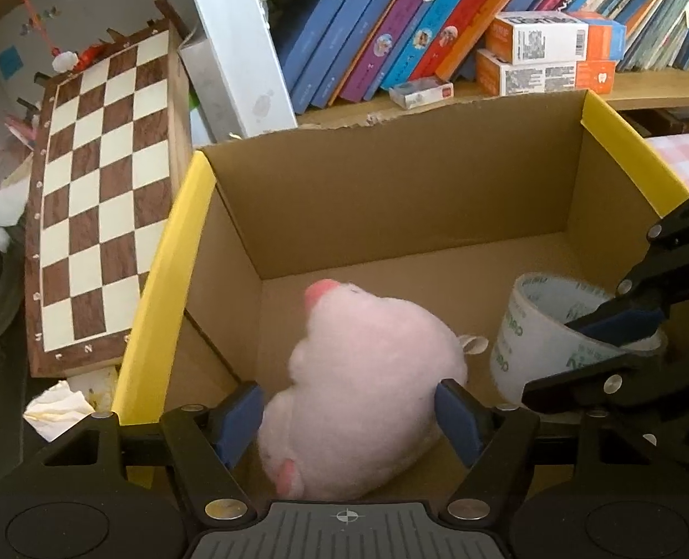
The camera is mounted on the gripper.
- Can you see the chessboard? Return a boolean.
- True
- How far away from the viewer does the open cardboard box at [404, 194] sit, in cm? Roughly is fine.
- 25 centimeters from the camera.
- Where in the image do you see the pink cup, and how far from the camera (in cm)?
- I can't tell, because I don't see any pink cup.
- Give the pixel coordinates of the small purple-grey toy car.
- I'd need a view that shows the small purple-grey toy car, and this one doesn't.
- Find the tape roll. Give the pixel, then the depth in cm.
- [531, 338], 15 centimeters
